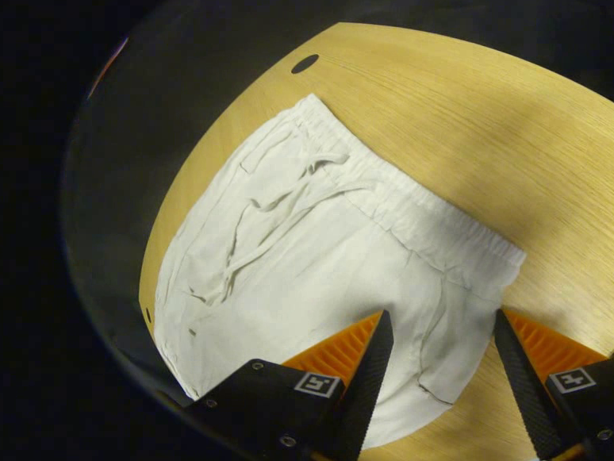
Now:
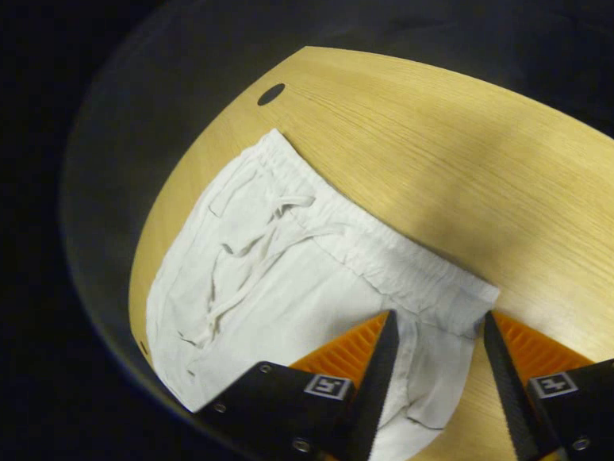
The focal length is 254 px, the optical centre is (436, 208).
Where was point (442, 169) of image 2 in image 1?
[473, 132]
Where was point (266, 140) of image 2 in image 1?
[303, 104]
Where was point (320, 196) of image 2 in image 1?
[354, 154]
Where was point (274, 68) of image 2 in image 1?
[308, 41]
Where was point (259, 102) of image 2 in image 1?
[292, 71]
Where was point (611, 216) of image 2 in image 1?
out of view
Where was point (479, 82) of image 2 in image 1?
[510, 58]
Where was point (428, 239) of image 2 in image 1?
[457, 195]
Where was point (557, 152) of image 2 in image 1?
[582, 124]
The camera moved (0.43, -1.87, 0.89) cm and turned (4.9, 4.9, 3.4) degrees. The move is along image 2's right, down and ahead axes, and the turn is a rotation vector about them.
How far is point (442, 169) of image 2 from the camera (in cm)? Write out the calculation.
In image 1: (473, 132)
Lens distortion: too large to triangulate
Depth by eye ≈ 18.9 cm
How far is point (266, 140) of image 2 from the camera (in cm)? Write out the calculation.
In image 1: (303, 104)
Lens distortion: too large to triangulate
Depth by eye ≈ 21.9 cm
